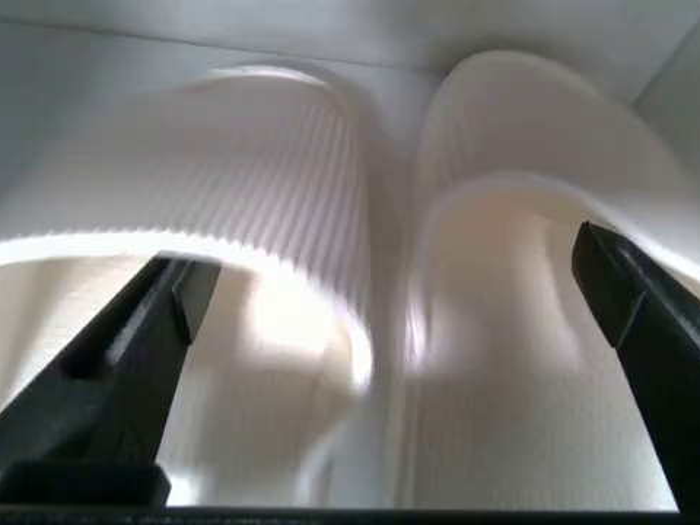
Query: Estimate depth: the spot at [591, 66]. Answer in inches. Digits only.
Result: 7.9
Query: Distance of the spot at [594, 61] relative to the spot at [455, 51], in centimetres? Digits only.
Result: 6.0
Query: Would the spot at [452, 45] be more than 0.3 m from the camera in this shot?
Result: no
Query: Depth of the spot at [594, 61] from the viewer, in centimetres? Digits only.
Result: 19.8
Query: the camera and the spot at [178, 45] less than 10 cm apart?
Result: no
